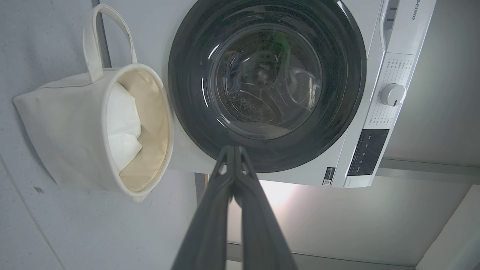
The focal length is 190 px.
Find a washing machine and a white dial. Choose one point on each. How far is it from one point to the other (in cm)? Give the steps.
Washing machine: at (285, 71), depth ≈ 48.9 cm
White dial: at (394, 92), depth ≈ 43.7 cm
Offset across the image ≈ 26.1 cm
Depth offset = 48.9 − 43.7 = 5.2 cm
Total distance = √(offset across the image² + depth offset²) = √(26.1² + 5.2²) = 26.6 cm
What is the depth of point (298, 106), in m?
0.498
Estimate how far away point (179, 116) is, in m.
0.519
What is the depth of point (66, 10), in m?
0.431
